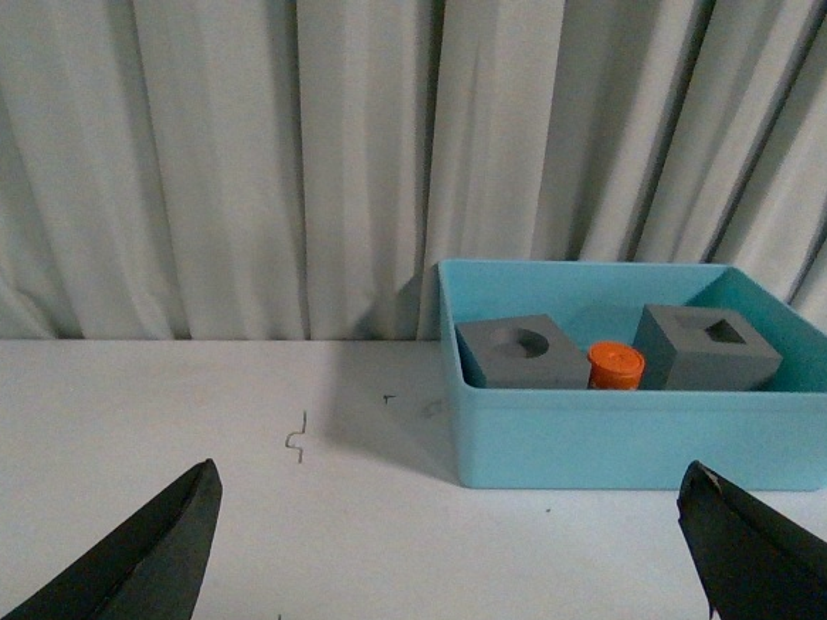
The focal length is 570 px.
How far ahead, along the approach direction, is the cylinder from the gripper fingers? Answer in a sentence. The forward distance from the fingertips along the approach axis to the cylinder is 12.0 inches.
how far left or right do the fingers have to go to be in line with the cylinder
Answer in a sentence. Laterally, the cylinder lies away from the gripper tips by 6.8 inches right.
